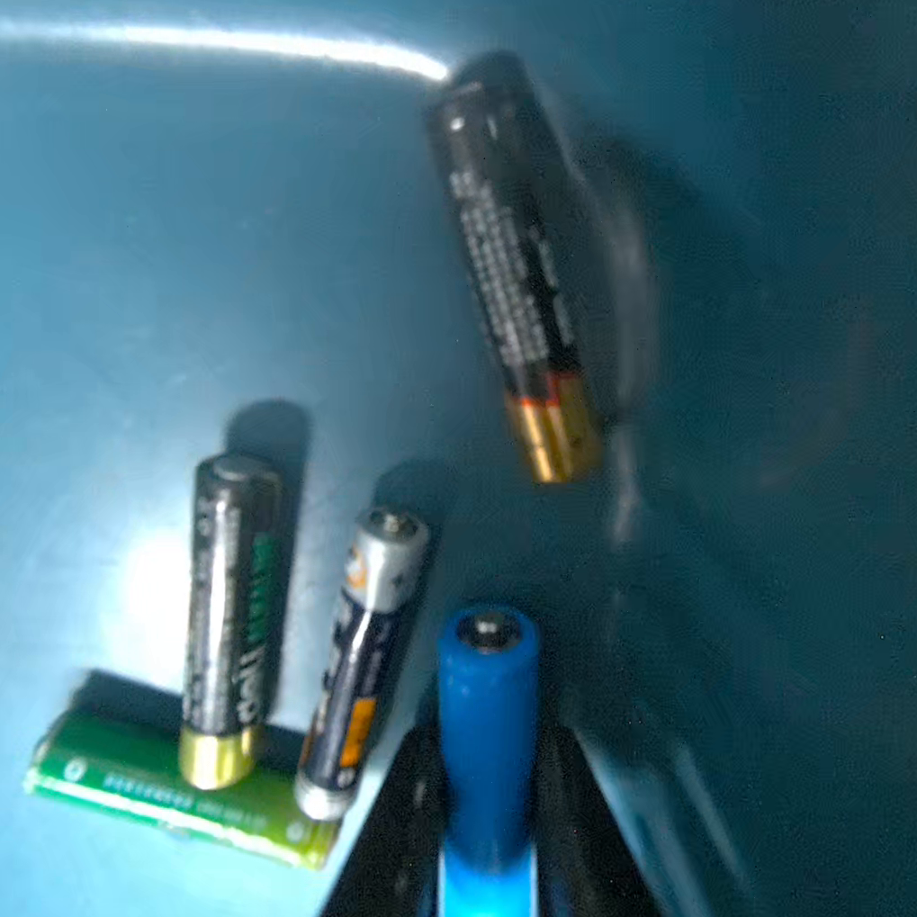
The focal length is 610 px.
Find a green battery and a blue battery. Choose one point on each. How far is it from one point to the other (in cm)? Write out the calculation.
Green battery: pixel (180, 787), depth ≈ 8.5 cm
Blue battery: pixel (487, 693), depth ≈ 7.6 cm
Offset in the image plane ≈ 4.6 cm
Depth offset = 8.5 − 7.6 = 0.9 cm
Distance = √(offset in the image plane² + depth offset²) = √(4.6² + 0.9²) = 4.7 cm
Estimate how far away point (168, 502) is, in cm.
8.1
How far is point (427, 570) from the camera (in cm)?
8.7
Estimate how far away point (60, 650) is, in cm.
8.6
